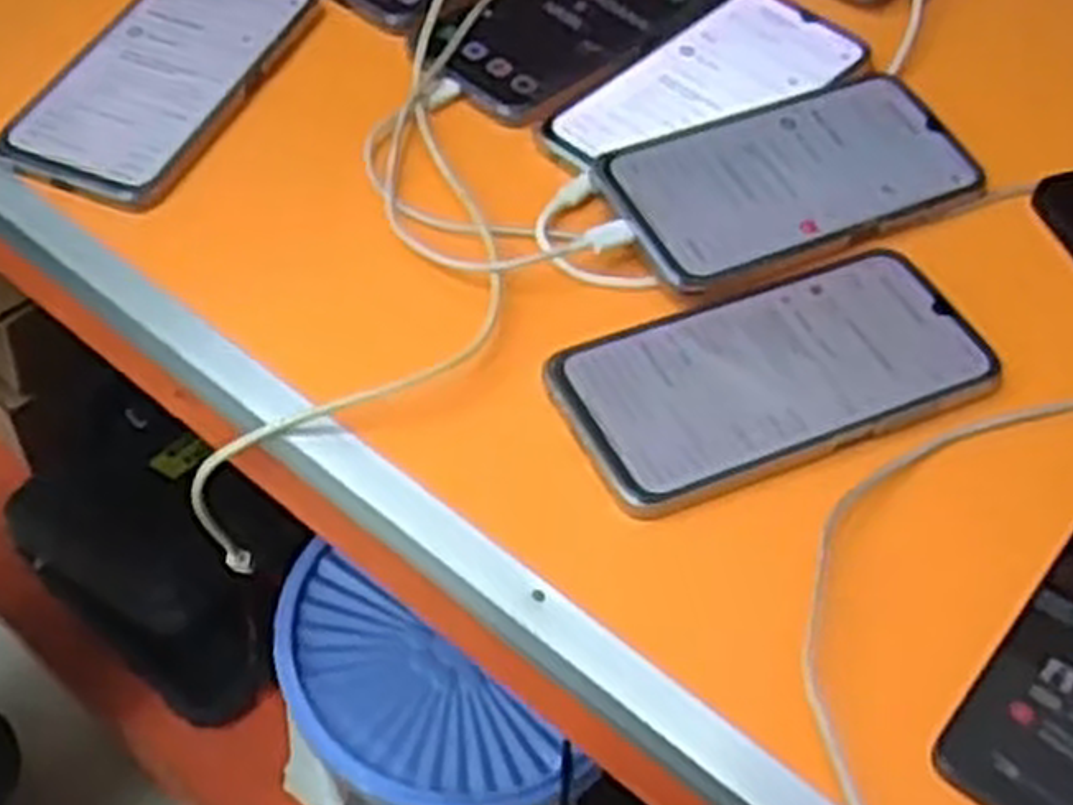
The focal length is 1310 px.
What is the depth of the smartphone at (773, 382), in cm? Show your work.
Edges: (577, 440), (961, 313)
True size across the line of sight ~ 15.9 cm
Size in pixels = sqrt((961 - 577)**2 + (440 - 313)**2) = 404 px
Depth = focal length * true size / size in pixels = 1310 * 15.9 / 404 = 51.6 cm
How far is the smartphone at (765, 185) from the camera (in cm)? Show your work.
Edges: (633, 235), (947, 128)
True size across the line of sight ~ 14.7 cm
Size in pixels = sqrt((947 - 633)**2 + (235 - 128)**2) = 332 px
Depth = focal length * true size / size in pixels = 1310 * 14.7 / 332 = 58.0 cm
